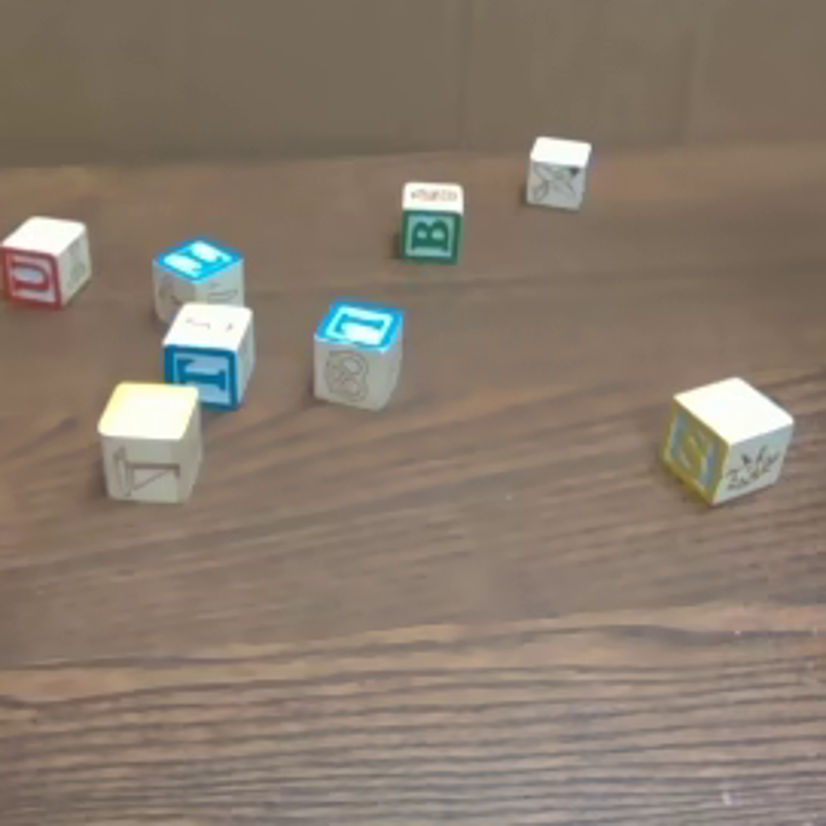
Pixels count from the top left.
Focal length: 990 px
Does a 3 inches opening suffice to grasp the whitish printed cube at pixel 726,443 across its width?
yes

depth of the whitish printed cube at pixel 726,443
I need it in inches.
13.3 inches

